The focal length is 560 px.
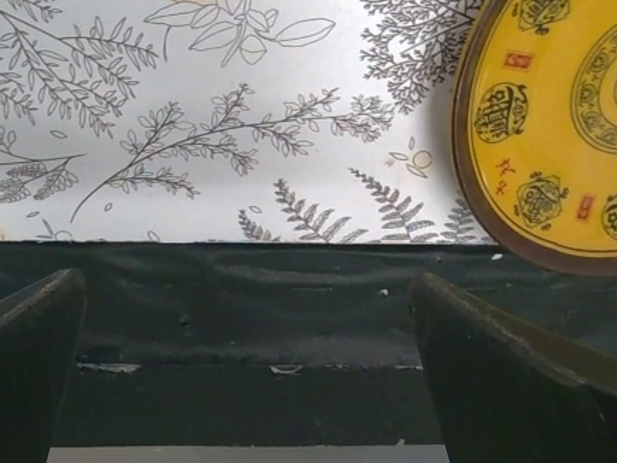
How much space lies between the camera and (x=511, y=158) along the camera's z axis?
8.70 inches

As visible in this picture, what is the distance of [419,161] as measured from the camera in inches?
8.74

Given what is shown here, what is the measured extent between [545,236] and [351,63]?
0.11 meters

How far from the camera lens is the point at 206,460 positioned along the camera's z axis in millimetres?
292

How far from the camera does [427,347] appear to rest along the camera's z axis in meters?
0.14

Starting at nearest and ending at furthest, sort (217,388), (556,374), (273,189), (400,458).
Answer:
1. (556,374)
2. (273,189)
3. (217,388)
4. (400,458)

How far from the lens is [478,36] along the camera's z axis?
183mm

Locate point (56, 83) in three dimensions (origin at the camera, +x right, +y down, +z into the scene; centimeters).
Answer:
(-8.9, -5.2, 18.7)

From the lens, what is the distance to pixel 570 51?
20.4cm

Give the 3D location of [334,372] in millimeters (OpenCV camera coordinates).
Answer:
(12, 68, 272)

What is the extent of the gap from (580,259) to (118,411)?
0.22 meters

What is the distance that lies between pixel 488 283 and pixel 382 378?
0.07 m

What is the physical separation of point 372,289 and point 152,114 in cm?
12.1

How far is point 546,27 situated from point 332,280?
0.413 feet

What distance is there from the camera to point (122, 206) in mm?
214

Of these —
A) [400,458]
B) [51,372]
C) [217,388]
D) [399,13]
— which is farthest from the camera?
[400,458]

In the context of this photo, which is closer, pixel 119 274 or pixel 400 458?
pixel 119 274

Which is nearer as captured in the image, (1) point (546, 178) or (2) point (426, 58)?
(2) point (426, 58)

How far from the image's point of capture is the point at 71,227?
8.46 inches

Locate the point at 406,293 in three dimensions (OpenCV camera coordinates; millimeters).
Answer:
(43, 27, 255)

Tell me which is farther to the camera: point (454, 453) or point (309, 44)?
point (309, 44)

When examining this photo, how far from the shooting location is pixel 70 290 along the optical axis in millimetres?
137

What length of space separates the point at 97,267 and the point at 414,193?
0.14 meters
